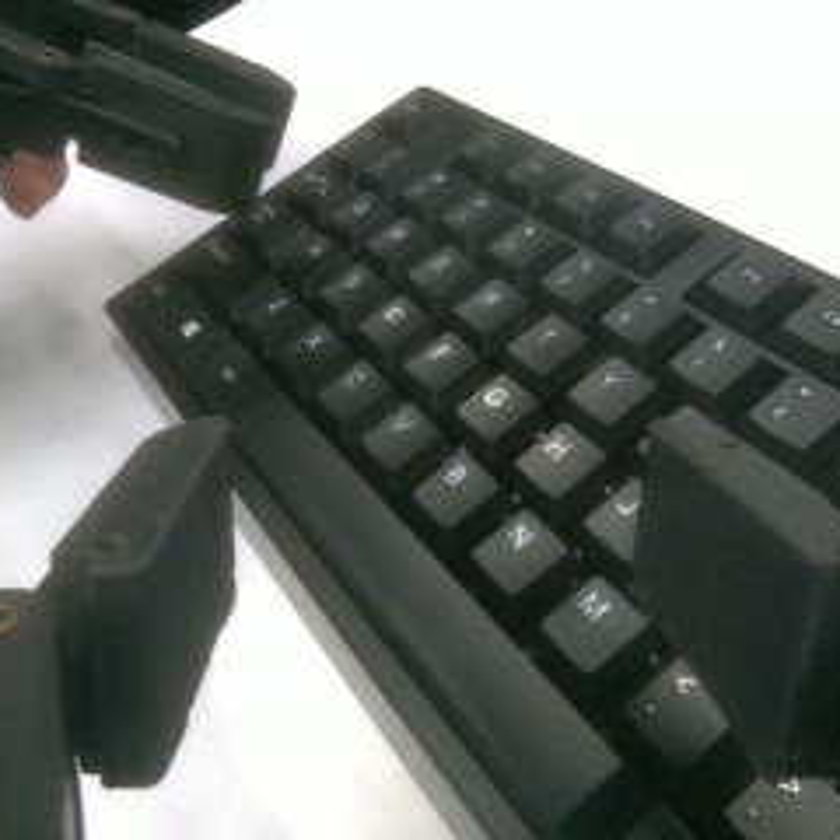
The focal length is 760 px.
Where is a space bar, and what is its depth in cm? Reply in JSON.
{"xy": [533, 743], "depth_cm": 12.2}
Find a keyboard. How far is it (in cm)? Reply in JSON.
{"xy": [463, 306], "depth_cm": 18.2}
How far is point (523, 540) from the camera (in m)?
0.142
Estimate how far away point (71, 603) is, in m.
0.067
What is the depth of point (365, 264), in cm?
20.8
